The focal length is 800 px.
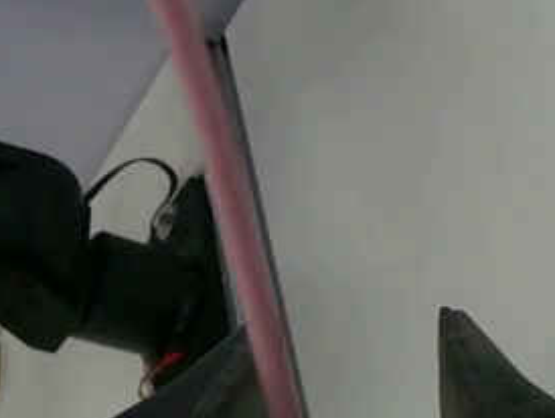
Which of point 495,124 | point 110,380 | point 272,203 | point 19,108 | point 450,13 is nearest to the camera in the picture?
point 495,124

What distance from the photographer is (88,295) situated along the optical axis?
443mm

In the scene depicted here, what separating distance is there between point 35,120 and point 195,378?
2.163 ft

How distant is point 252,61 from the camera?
552mm

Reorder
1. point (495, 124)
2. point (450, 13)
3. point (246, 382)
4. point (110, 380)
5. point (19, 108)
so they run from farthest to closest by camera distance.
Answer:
point (19, 108)
point (110, 380)
point (450, 13)
point (495, 124)
point (246, 382)

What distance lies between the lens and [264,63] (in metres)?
0.533

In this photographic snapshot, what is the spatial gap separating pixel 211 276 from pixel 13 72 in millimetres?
330

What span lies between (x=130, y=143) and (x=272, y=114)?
260 millimetres

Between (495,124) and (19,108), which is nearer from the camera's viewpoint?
(495,124)

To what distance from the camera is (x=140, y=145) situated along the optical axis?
68.7 centimetres

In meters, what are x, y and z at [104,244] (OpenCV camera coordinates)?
(-0.094, 0.020, 0.459)

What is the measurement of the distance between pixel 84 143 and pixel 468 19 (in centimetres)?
48.5

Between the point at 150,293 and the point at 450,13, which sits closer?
the point at 450,13

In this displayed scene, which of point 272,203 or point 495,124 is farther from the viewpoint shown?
point 272,203

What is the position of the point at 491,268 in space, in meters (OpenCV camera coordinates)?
(0.075, 0.021, 0.273)

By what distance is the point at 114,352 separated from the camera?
0.586 meters

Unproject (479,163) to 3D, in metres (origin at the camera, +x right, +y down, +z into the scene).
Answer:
(0.077, -0.018, 0.300)

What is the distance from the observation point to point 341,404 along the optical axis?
1.066ft

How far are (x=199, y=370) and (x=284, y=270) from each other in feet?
0.961

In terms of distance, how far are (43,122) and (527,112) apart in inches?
21.17

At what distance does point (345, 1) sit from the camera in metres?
0.455

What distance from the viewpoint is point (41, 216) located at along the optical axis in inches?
16.42

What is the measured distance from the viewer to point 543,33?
29.2 centimetres
